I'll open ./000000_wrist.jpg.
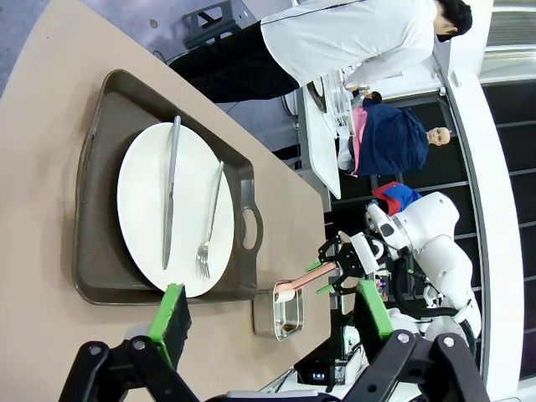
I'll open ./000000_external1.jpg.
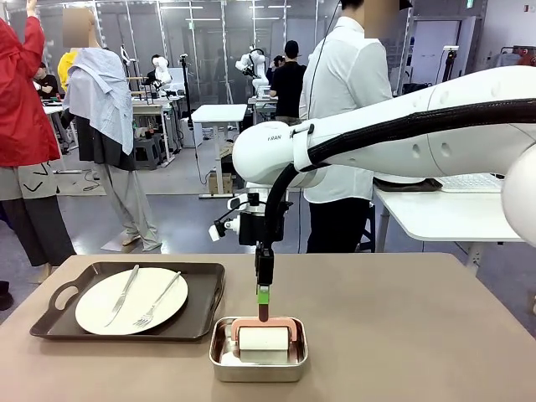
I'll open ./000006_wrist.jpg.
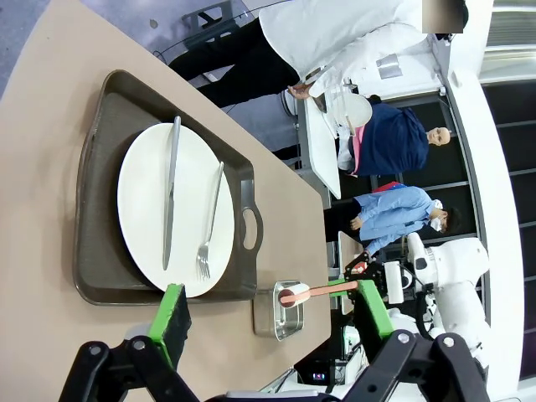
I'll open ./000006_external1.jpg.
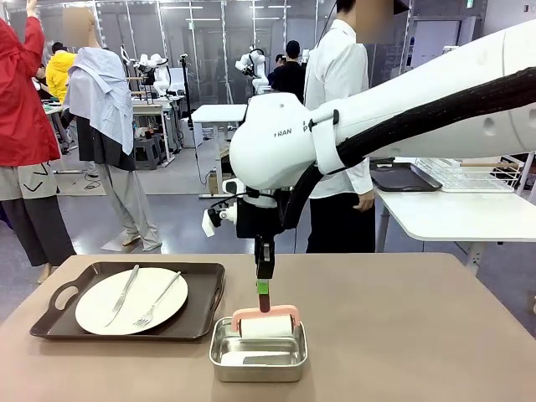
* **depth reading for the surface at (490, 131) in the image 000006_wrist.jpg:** 3.98 m.
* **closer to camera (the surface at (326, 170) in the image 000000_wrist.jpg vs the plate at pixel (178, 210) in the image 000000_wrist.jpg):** The plate at pixel (178, 210) in the image 000000_wrist.jpg.
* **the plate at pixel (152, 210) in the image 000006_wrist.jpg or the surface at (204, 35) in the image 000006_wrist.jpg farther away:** The surface at (204, 35) in the image 000006_wrist.jpg.
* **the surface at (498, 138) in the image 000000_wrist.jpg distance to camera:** 3.91 m.
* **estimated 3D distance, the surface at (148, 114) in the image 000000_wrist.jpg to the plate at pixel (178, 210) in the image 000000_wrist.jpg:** 0.15 m.
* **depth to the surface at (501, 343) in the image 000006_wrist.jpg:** 3.25 m.
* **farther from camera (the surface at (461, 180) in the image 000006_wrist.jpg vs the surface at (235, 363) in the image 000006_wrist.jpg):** The surface at (461, 180) in the image 000006_wrist.jpg.
